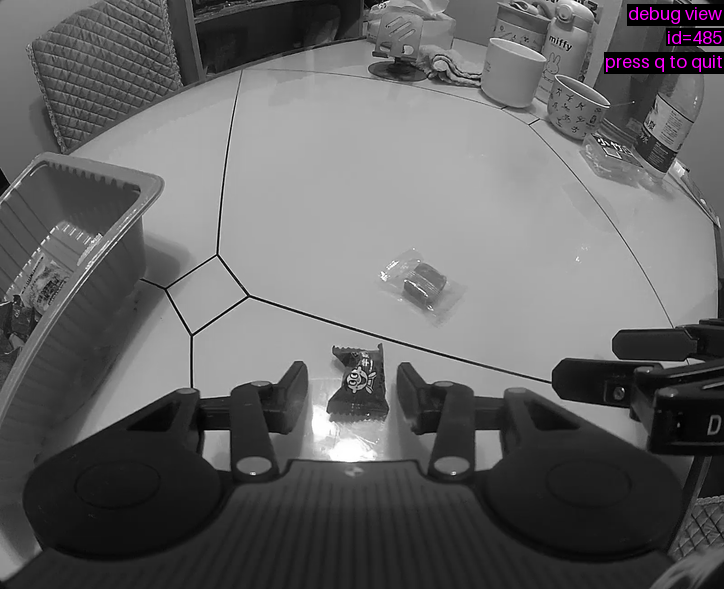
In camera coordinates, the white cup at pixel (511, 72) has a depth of 341 mm.
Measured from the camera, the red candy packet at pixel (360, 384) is 160 mm away.
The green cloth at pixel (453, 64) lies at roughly 396 mm from the camera.
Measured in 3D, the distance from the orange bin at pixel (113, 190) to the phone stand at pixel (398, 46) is 394 mm.
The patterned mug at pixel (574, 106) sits 314 mm from the camera.
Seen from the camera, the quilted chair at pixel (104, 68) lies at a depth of 601 mm.
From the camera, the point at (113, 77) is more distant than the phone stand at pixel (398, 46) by 267 mm.
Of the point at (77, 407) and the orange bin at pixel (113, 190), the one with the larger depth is the orange bin at pixel (113, 190).
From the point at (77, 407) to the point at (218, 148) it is 265 mm.
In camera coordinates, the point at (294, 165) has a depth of 283 mm.
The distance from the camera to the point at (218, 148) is 299 mm.
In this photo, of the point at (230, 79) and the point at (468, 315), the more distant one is the point at (230, 79).
